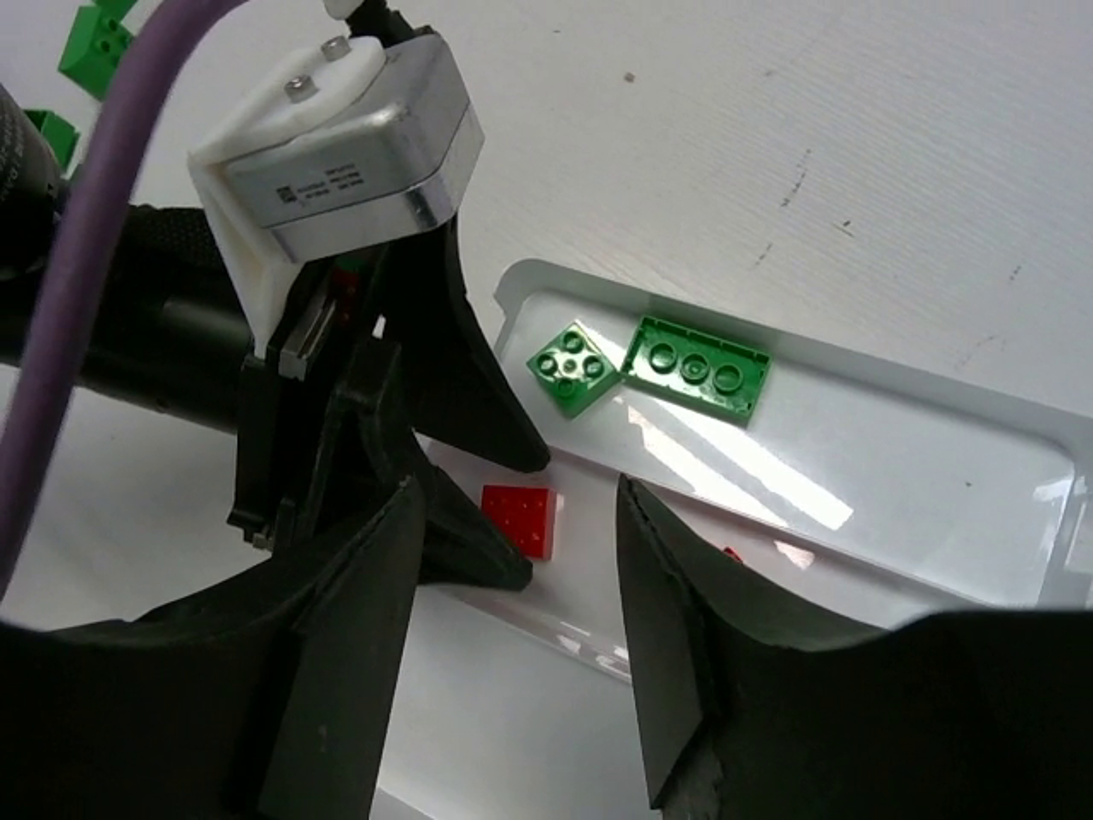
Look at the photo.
1. Suppose the image were accidentally flipped horizontally. Would the green lego @ (714, 376) then show up to the left or right of the small red studded plastic brick @ (521, 511)?
left
2. Looking from the camera, on which side of the green lego @ (714, 376) would you fail to find the small red studded plastic brick @ (521, 511), right or left?
right
